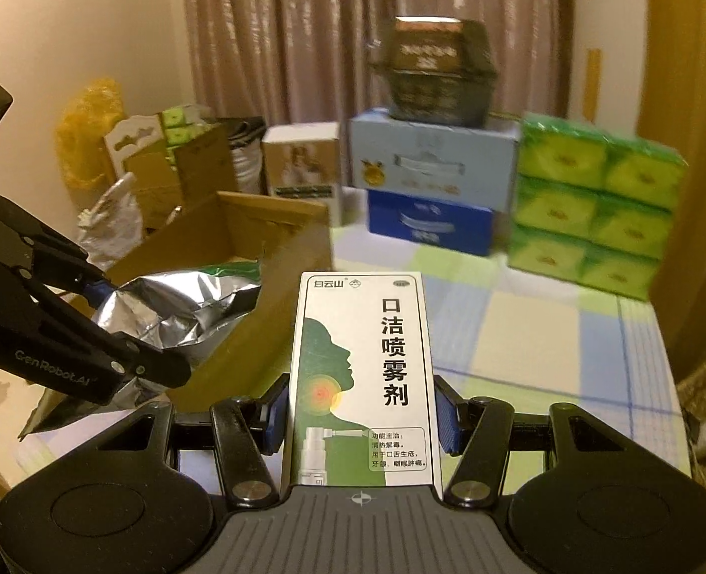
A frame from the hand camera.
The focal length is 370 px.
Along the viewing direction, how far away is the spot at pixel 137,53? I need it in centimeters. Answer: 140.7 centimeters, roughly.
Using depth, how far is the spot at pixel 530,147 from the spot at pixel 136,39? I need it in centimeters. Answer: I get 195.9 centimeters.
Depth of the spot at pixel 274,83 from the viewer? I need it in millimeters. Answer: 1526 millimeters, roughly.
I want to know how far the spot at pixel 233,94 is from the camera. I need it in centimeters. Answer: Around 172.7 centimeters.
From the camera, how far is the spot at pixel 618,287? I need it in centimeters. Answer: It's about 50.3 centimeters away.
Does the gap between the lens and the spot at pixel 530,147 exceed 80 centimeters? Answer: Nope
